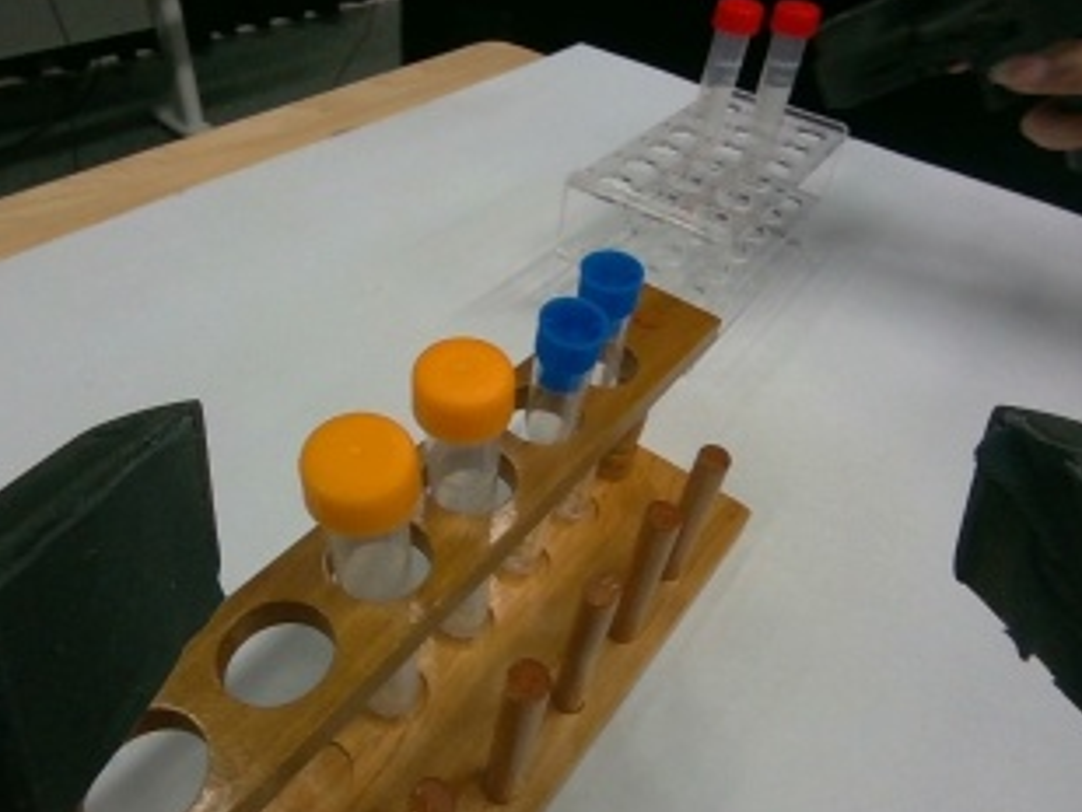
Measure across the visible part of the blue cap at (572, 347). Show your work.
Physical size: about 2.1 cm
Edge pixels: (572, 299), (572, 390)
Size in pixels = 390 - 299 = 91 px
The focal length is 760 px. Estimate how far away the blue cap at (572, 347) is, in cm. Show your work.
Distance = focal length * physical size / size in pixels = 760 * 2.1 / 91 = 17.5 cm
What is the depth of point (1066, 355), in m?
0.390
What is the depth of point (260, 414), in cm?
31.3
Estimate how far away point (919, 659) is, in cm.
25.5
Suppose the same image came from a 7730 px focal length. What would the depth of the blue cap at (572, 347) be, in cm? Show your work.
Distance = focal length * physical size / size in pixels = 7730 * 2.1 / 91 = 178.4 cm
